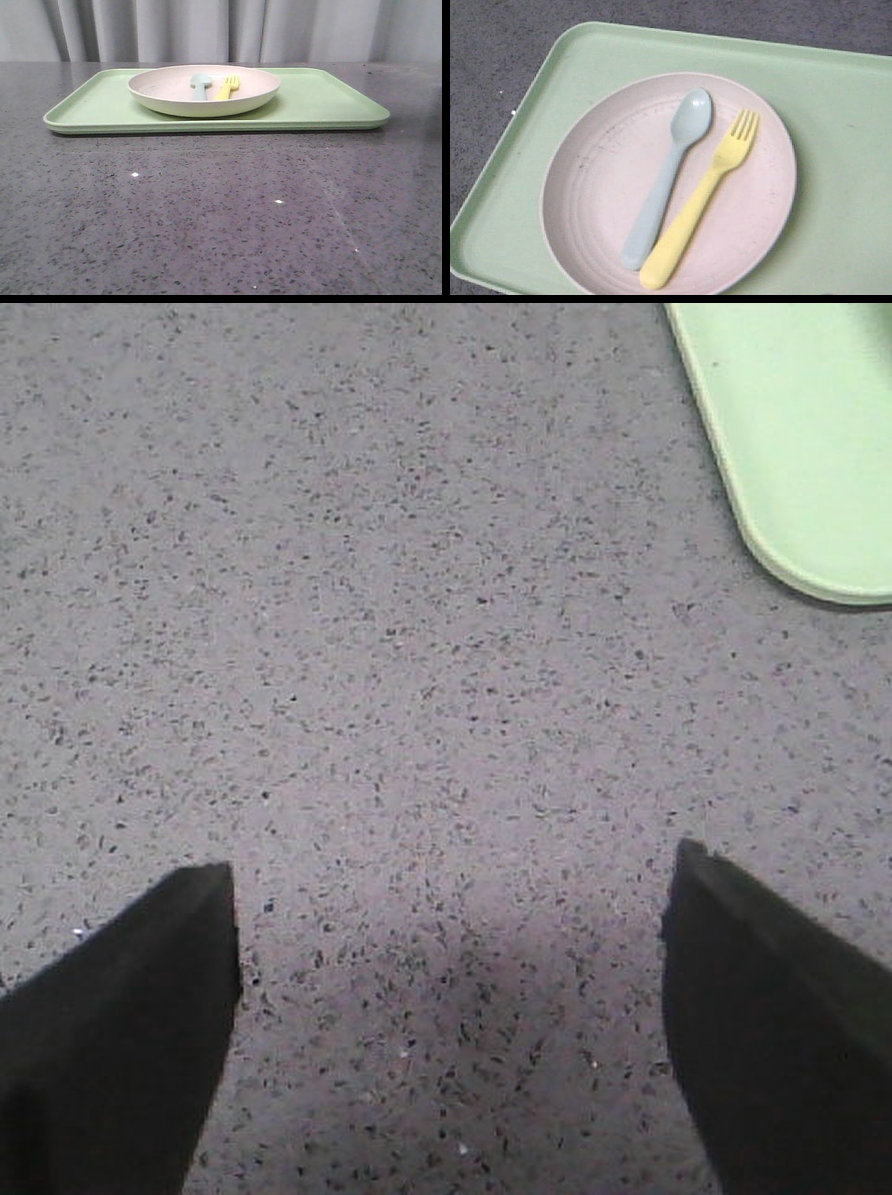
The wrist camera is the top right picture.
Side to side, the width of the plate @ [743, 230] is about 19.3 centimetres.
